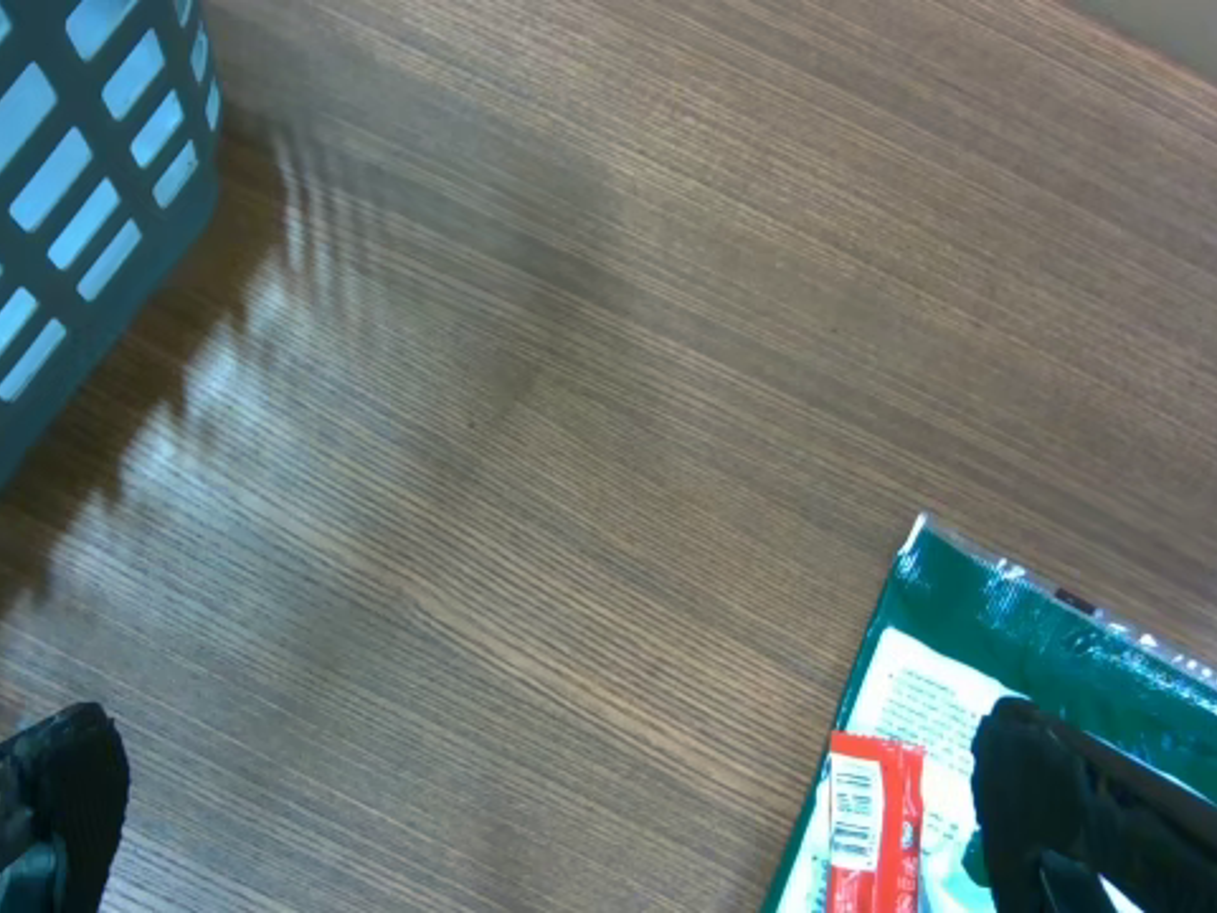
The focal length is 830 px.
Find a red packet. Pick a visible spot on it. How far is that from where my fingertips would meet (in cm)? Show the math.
Where the fingertips would meet: pixel (547, 749), depth ~ 9.5 cm
Red packet: pixel (875, 800), depth ~ 27.4 cm
Forward = object depth - fingertip depth = 27.4 - 9.5 = 17.9 cm
Right of the fingertips ~ 10.8 cm
Down from the fingertips ~ 8.1 cm
Distance = sqrt(forward**2 + right**2 + down**2) = sqrt(17.9**2 + 10.8**2 + 8.1**2) = 22.4 cm
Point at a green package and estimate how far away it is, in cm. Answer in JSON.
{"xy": [985, 635], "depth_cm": 29.3}
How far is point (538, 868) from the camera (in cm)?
26.1
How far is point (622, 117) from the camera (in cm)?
34.0
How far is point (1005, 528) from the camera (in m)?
0.308
